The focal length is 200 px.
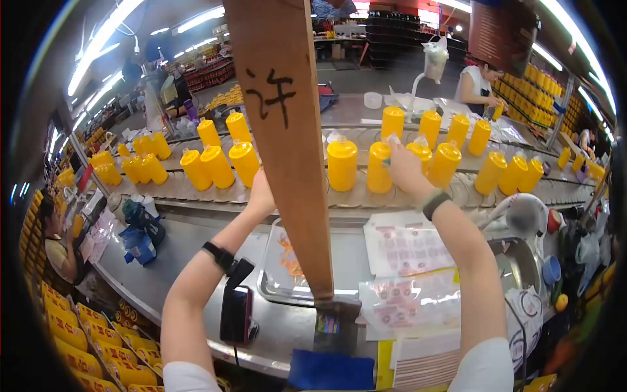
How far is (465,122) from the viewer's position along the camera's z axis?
26.57 inches

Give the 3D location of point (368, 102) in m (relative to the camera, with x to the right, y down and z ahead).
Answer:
(0.296, -0.530, 1.115)

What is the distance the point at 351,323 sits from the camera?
39.1 centimetres

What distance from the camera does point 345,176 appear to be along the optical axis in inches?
24.68

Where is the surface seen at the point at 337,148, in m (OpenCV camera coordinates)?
(0.053, -0.127, 0.612)

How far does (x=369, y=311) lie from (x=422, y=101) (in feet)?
4.563

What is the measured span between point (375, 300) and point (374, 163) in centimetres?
38.3

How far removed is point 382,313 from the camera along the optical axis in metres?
0.395

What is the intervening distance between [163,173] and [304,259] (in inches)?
38.77

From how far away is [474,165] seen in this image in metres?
0.908

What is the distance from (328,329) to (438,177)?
1.832ft

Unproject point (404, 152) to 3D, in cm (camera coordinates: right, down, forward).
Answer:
(21.3, -9.3, 47.2)

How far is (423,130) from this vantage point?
0.713 meters

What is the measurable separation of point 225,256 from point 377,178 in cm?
47.9

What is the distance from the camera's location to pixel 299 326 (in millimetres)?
406

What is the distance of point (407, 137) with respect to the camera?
87.2 cm

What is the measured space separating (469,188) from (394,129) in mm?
392

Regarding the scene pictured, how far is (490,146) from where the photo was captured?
83.1 cm
